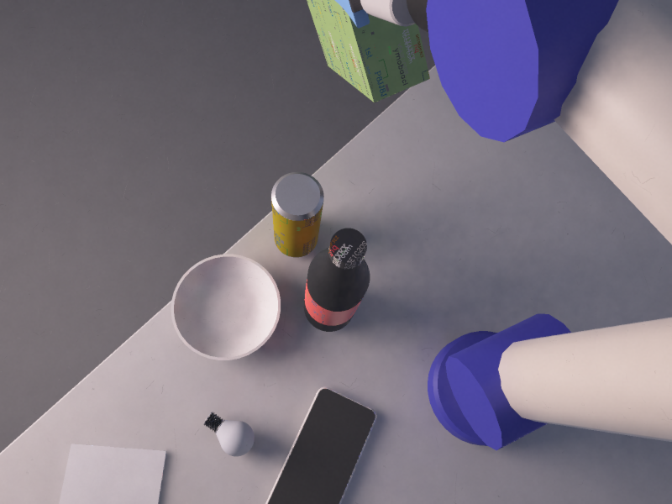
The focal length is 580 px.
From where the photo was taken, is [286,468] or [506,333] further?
[286,468]

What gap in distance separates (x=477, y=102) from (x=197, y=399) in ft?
1.560

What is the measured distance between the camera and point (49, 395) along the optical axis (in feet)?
4.017

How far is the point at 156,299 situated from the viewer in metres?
1.303

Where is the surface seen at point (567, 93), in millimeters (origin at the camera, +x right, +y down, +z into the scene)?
(104, -71, 261)

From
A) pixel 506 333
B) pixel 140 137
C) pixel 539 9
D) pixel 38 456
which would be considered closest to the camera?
pixel 539 9

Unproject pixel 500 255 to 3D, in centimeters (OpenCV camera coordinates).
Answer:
(20.4, 0.5, 72.3)

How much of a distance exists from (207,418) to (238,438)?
0.133 feet

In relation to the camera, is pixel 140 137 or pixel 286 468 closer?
pixel 286 468

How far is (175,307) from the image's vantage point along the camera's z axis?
0.644 m

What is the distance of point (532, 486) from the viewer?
2.108 feet

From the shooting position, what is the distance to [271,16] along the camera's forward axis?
5.108 ft

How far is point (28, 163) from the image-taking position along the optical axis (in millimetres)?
1377

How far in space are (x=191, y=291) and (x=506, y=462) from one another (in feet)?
1.322

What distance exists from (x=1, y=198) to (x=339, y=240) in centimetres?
118.0

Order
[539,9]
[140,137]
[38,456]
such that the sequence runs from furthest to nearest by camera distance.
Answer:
[140,137], [38,456], [539,9]

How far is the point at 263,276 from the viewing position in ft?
2.193

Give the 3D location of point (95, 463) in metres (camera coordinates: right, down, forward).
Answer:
(-0.254, 0.223, 0.612)

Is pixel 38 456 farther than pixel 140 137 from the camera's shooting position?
No

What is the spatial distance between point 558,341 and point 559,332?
10.2 cm

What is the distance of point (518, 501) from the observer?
2.090 feet

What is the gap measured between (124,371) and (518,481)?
0.454 m

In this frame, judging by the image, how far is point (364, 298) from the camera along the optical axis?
0.692 meters
